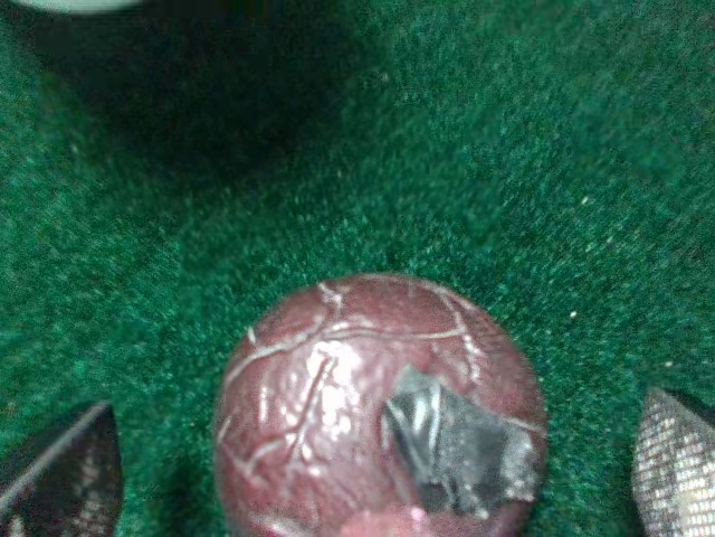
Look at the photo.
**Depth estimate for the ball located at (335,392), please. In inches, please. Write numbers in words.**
Four inches

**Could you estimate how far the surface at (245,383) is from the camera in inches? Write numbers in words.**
Four inches

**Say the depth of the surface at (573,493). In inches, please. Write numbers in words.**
Six inches

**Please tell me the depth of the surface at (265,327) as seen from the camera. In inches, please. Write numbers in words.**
Five inches

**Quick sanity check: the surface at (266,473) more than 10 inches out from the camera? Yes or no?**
No

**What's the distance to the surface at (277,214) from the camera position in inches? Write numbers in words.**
Six inches

